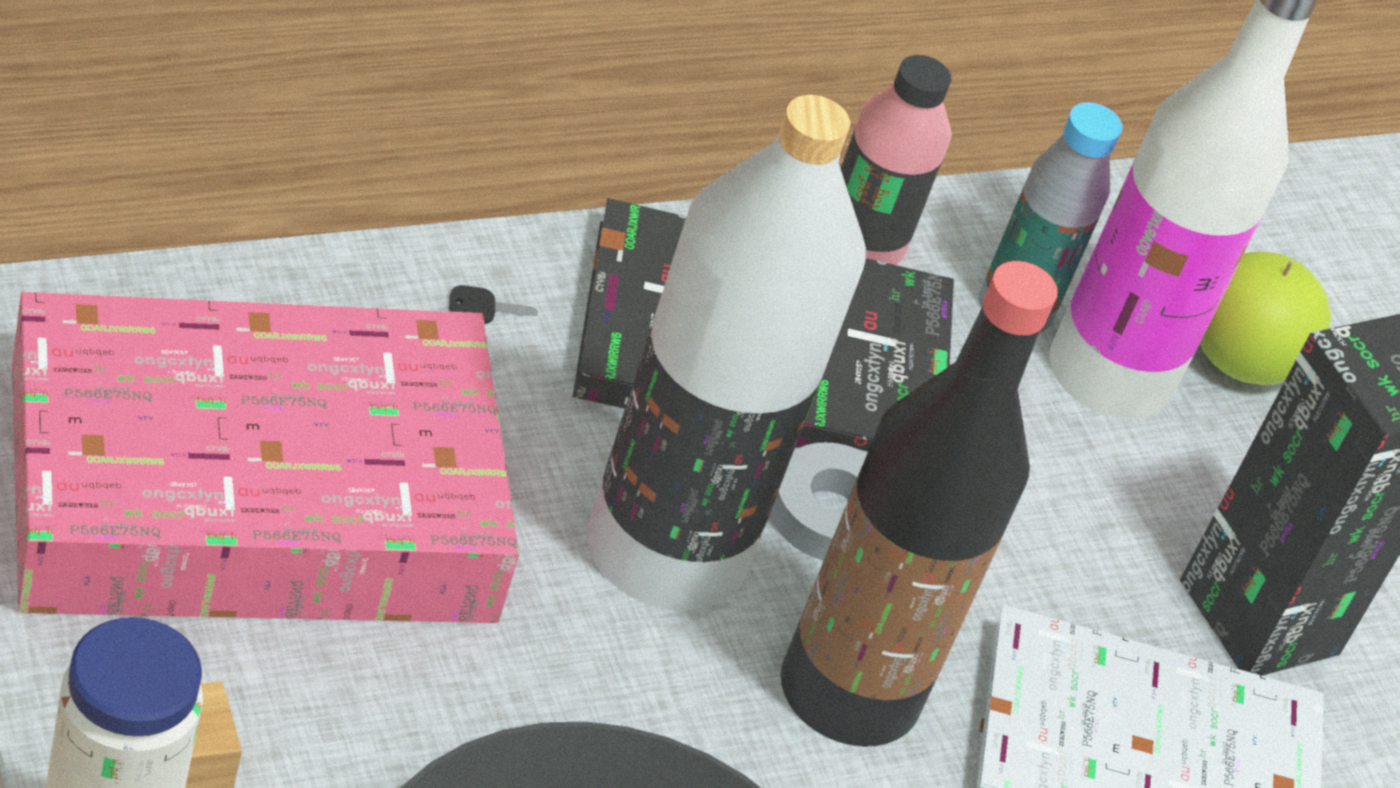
Relative to the camera, the bottle at 730,368 sits at a depth of 1.60 m.
In this image, the depth of the spot at pixel 1308,183 is roughly 2.08 m.
In this image, the depth of the box at 257,461 is roughly 1.66 m.
The jar at 127,708 sits 1.42 m from the camera.
As far as I can tell, the spot at pixel 341,365 is 1.71 m from the camera.
The depth at the spot at pixel 673,755 is 1.61 m.
Between the spot at pixel 1348,318 and the spot at pixel 463,747, the nearer to the camera turns out to be the spot at pixel 463,747.
